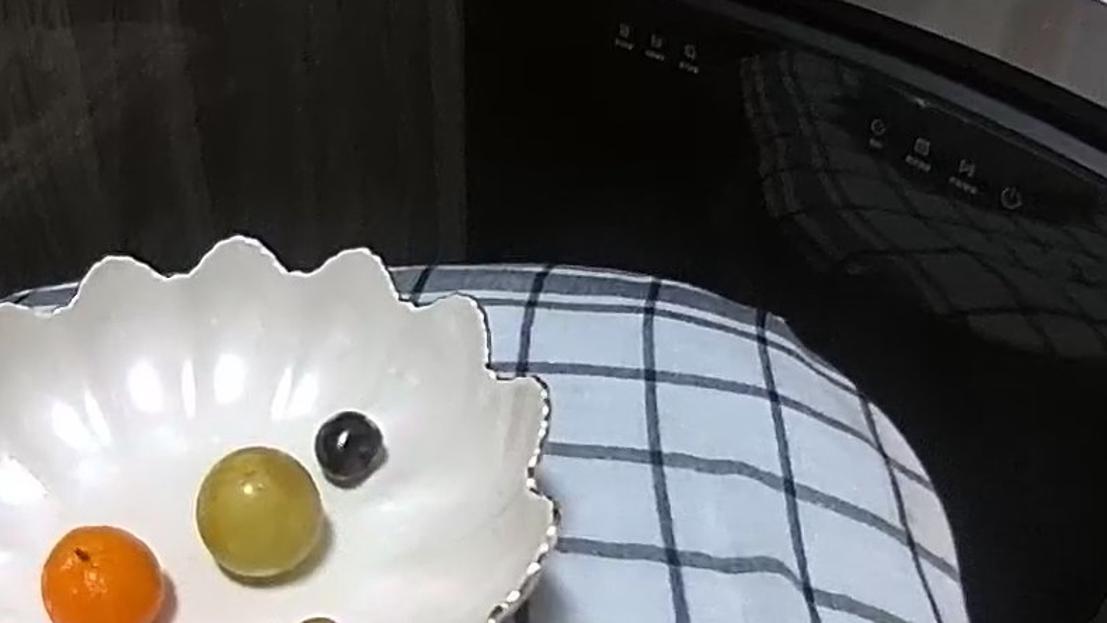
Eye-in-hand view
Operator: What's the as-the-crow-flies distance from the green round fruit @ (257, 512) to the white scalloped plate @ (101, 404)?
[A] 2.7 centimeters [B] 27.7 centimeters [C] 12.8 centimeters [D] 5.9 centimeters
Robot: [C] 12.8 centimeters
Operator: nearer the camera? the green round fruit @ (257, 512) or the white scalloped plate
[A] the white scalloped plate [B] the green round fruit
Robot: [B] the green round fruit
Operator: Would you mind estimating how wide the green round fruit @ (257, 512) is?
[A] 4.7 centimeters [B] 7.5 centimeters
Robot: [A] 4.7 centimeters
